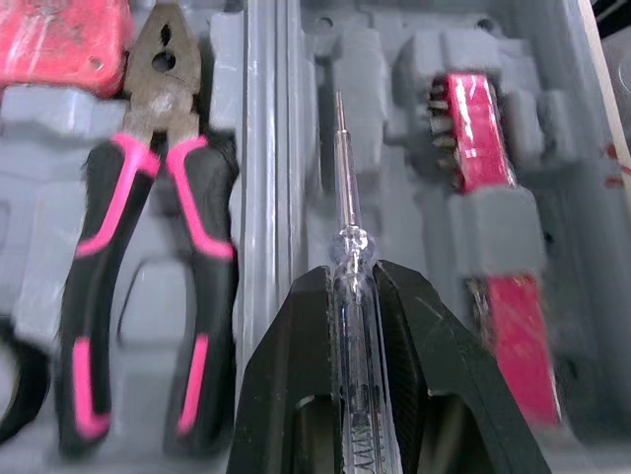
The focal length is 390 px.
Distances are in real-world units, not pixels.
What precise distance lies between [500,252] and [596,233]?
3.9 centimetres

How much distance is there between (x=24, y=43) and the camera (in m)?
0.142

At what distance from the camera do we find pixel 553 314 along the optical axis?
134mm

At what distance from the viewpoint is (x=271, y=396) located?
6.0cm

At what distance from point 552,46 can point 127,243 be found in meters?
0.179

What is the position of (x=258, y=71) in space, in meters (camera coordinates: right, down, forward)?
(-0.021, -0.061, 0.141)

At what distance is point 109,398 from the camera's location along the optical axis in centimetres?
12.0

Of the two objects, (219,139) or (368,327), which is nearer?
(368,327)

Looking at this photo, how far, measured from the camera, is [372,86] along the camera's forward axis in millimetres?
145

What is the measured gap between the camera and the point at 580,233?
5.47 inches

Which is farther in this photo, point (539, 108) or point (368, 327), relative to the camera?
point (539, 108)

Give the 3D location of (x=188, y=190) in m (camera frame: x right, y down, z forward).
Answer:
(-0.042, -0.016, 0.127)

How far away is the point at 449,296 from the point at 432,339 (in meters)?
0.072

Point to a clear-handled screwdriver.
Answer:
(342, 189)

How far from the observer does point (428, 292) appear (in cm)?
8.0

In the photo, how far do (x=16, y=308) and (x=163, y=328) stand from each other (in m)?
0.048

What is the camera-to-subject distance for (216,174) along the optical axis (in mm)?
131

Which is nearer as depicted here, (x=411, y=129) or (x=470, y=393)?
(x=470, y=393)
